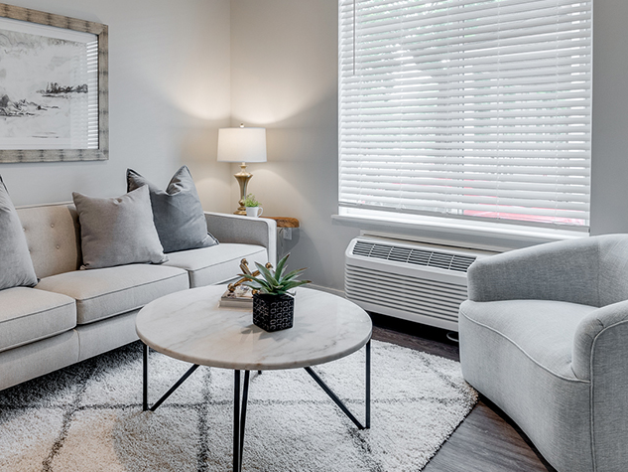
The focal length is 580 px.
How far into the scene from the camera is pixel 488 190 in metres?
3.48

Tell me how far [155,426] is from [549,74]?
2.61 meters

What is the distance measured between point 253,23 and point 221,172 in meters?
1.14

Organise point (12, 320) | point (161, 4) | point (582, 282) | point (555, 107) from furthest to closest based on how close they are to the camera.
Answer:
1. point (161, 4)
2. point (555, 107)
3. point (582, 282)
4. point (12, 320)

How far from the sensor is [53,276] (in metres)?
2.75

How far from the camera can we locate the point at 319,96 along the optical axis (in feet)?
13.2

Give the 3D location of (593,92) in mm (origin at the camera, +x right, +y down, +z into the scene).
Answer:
(1364, -711, 3102)

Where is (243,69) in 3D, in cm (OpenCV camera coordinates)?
(-54, -128, 439)

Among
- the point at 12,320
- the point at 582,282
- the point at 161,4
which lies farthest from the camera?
the point at 161,4

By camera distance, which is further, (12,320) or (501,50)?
(501,50)

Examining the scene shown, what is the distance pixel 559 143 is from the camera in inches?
127

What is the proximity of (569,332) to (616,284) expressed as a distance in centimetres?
54

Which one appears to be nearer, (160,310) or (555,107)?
(160,310)

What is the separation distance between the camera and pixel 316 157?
411 centimetres

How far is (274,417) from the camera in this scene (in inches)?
90.8

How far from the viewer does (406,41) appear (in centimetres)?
367

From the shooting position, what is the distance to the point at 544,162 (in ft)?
10.7

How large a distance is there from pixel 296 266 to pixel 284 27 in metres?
1.73

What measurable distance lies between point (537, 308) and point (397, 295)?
1.13 metres

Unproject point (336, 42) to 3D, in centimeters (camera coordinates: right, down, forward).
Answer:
(14, -129, 391)

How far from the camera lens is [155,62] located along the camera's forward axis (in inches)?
150

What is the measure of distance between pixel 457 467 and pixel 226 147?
8.66 ft
